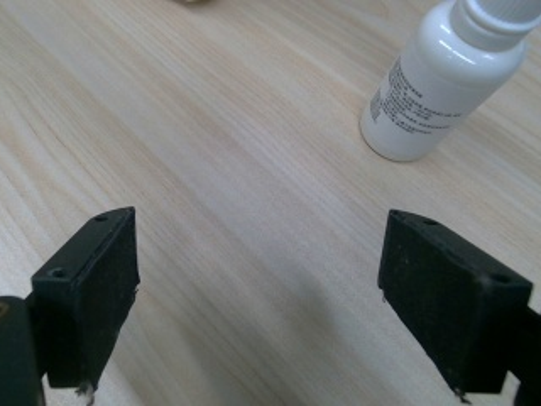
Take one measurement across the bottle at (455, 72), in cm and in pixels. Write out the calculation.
Actual size ~ 2.8 cm
Opposite edges: (409, 42), (490, 94)
Size in pixels = sqrt((490 - 409)**2 + (94 - 42)**2) = 96 px
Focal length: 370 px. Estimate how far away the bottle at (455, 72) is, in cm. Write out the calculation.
Distance from the camera = focal length * actual size / size in pixels = 370 * 2.8 / 96 = 10.8 cm
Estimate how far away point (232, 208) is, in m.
0.137
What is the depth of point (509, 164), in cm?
15.1
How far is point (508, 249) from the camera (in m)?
0.137
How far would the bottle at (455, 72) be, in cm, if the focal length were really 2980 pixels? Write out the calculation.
Distance from the camera = focal length * actual size / size in pixels = 2980 * 2.8 / 96 = 86.9 cm
